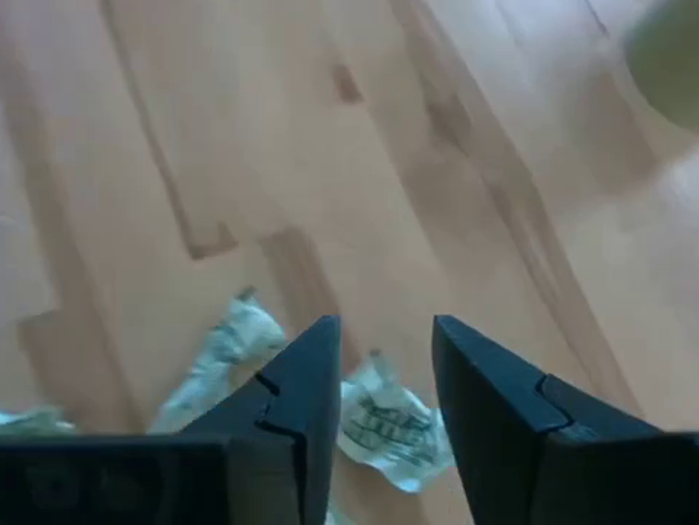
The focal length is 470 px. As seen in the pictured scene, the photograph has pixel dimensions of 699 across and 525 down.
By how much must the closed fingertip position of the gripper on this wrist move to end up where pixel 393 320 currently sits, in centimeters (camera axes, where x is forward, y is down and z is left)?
(6.8, 0.3, -0.6)

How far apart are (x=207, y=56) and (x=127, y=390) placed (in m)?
0.131

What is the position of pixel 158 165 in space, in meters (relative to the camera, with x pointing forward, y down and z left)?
(0.174, -0.036, 0.070)

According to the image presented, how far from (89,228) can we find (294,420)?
135 mm

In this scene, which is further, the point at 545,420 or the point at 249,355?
the point at 249,355

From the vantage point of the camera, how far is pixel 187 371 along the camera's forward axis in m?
0.157

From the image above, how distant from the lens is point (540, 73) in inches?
8.90

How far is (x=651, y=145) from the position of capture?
9.02 inches

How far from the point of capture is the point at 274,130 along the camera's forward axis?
188 millimetres

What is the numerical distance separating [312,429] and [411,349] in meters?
0.117

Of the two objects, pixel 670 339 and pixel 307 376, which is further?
pixel 670 339

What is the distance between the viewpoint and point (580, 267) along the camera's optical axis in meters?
0.201

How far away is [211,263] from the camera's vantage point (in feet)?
0.554

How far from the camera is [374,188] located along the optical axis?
19.1cm

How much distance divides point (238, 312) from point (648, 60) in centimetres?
22.7

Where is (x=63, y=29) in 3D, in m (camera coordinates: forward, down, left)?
(0.180, -0.089, 0.110)

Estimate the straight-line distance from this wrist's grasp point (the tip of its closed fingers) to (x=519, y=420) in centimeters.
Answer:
4.5

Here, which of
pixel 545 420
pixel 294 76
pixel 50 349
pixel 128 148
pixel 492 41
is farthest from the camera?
pixel 492 41

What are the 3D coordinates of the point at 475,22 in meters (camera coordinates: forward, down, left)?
(0.226, -0.115, -0.061)

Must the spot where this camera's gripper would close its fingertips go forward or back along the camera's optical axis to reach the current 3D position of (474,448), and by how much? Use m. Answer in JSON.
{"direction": "back", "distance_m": 0.027}

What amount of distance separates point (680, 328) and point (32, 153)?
267 millimetres

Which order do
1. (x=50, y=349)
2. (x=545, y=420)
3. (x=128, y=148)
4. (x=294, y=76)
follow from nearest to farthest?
(x=545, y=420)
(x=50, y=349)
(x=128, y=148)
(x=294, y=76)

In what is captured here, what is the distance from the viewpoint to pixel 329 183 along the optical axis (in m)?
0.187

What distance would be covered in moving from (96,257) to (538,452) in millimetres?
151

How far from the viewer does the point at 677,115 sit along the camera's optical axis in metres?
0.231

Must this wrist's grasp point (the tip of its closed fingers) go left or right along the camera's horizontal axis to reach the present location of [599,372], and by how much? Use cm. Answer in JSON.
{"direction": "right", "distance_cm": 9.0}
